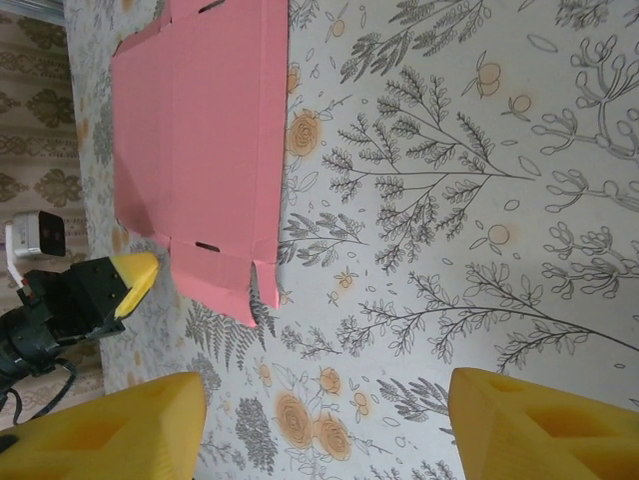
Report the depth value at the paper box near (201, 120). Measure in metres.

0.33 m.

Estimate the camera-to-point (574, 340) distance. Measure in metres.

0.15 m.

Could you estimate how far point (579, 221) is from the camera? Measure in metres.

0.15 m.

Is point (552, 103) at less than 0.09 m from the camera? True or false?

False.

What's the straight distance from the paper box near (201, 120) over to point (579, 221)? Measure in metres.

0.29 m.

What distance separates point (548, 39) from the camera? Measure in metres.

0.15 m.

